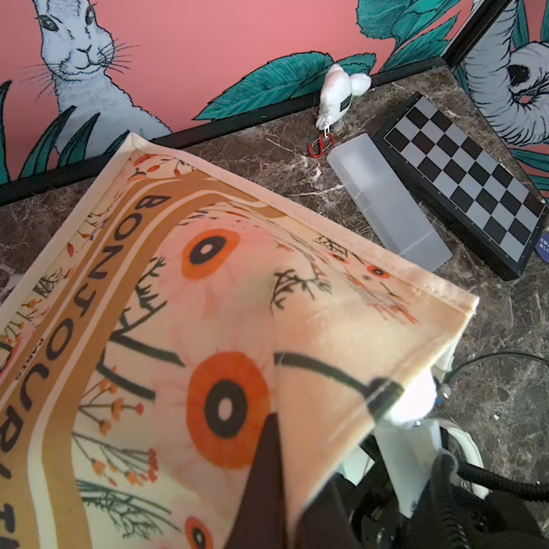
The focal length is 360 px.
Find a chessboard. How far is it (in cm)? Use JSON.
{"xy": [487, 207], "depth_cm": 54.2}
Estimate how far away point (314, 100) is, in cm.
59.0
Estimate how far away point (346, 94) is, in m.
0.521
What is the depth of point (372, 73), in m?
0.659
